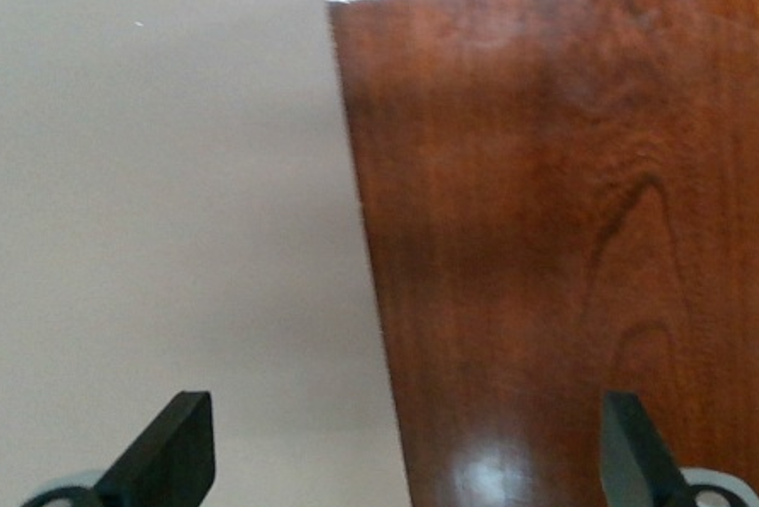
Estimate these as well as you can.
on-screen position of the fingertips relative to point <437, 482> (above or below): above
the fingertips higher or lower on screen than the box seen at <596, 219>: lower
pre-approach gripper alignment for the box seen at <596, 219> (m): right: 0.090; up: 0.011
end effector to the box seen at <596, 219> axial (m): 0.198
